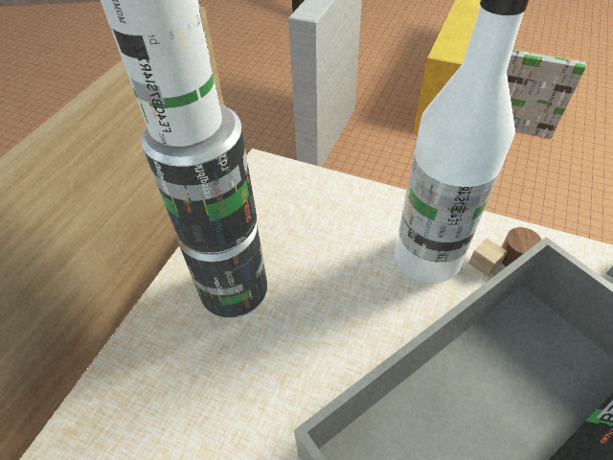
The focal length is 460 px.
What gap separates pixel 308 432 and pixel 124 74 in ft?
1.195

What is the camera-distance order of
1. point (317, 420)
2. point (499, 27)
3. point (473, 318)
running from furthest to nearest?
point (473, 318), point (317, 420), point (499, 27)

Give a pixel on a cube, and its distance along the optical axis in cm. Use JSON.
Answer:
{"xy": [488, 257], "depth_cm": 49.1}

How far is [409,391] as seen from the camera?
42.4cm

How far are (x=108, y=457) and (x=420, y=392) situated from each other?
28.4 centimetres

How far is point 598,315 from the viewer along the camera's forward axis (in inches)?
16.89

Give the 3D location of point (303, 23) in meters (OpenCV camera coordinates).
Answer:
(-0.011, -0.665, 1.472)

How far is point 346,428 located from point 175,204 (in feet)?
0.801

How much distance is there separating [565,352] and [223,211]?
13.95 inches

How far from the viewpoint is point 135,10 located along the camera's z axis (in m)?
0.243

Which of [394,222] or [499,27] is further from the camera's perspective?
[394,222]

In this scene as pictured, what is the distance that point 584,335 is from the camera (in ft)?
1.491

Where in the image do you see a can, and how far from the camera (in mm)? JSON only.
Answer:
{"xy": [206, 187], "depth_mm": 334}

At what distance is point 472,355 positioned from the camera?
44.5cm

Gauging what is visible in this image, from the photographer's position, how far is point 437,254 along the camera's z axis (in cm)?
46.1

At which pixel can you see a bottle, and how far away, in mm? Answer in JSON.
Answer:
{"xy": [460, 150], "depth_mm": 359}

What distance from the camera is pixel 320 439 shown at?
0.376 metres

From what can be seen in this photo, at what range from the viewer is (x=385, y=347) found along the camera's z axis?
0.456m

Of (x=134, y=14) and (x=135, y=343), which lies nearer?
(x=134, y=14)

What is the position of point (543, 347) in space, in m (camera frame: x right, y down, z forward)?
(0.233, 0.115, 0.448)
